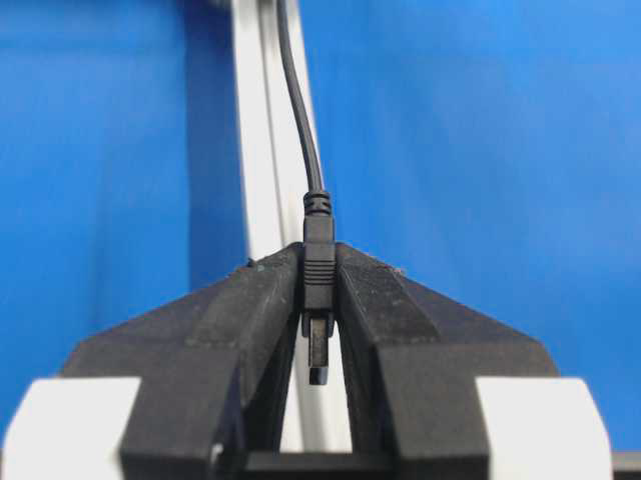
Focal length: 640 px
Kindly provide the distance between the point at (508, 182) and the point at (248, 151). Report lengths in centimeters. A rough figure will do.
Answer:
About 12 centimeters.
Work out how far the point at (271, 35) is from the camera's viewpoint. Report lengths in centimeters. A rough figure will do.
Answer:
About 29 centimeters.
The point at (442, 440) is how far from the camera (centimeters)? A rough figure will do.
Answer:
It's about 6 centimeters away.
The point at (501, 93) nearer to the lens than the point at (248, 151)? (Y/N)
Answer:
N
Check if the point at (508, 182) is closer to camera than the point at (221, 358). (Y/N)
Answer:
N
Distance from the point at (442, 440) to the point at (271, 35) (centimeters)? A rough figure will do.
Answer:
~26 centimeters
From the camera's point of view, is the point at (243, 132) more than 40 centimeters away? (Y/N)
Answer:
N
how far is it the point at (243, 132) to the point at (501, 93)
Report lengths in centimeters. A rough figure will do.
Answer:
Close to 14 centimeters.
